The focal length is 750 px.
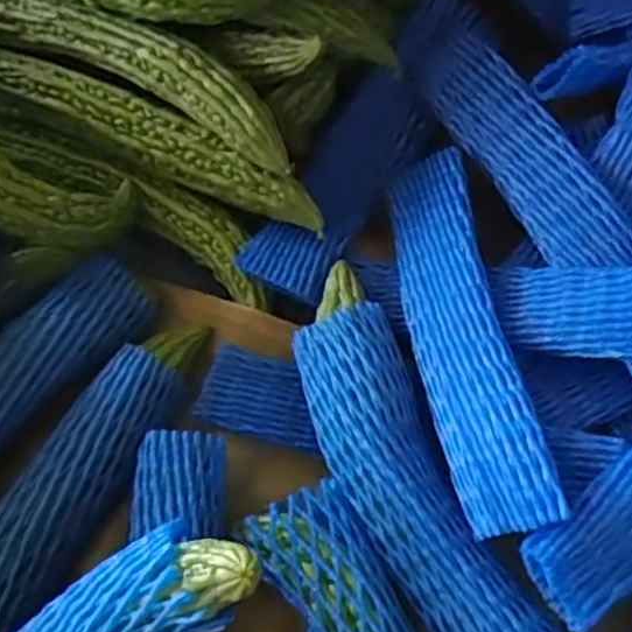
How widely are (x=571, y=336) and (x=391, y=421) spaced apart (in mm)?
109

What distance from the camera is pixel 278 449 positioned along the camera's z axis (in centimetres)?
44.5

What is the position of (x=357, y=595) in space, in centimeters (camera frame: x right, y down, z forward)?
(2.1, 14.0, 36.4)

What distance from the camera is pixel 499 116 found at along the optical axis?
47.8 centimetres

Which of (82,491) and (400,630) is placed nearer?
(400,630)

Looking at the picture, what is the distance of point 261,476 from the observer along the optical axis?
438 millimetres

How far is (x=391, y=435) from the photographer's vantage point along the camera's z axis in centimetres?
39.0

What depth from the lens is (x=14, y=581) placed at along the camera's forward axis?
1.241 ft

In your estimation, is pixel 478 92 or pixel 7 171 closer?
pixel 7 171

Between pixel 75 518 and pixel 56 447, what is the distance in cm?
4.1

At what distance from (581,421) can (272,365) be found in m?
0.180

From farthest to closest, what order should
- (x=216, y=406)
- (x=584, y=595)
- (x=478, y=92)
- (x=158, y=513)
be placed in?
(x=478, y=92) → (x=216, y=406) → (x=158, y=513) → (x=584, y=595)

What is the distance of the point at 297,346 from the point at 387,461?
85mm

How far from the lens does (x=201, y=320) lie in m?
0.469

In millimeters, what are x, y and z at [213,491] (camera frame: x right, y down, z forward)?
(-57, 98, 407)

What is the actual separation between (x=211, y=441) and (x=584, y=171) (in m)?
0.268

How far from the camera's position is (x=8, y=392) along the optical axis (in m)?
0.424

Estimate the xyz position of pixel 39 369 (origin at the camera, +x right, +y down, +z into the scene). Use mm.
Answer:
(-162, 32, 431)

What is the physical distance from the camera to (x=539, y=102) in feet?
1.549

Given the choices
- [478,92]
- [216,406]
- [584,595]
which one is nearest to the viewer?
[584,595]

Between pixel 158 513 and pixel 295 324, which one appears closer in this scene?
pixel 158 513

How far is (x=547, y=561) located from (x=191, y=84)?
0.326m

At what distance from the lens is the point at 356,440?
0.389 m
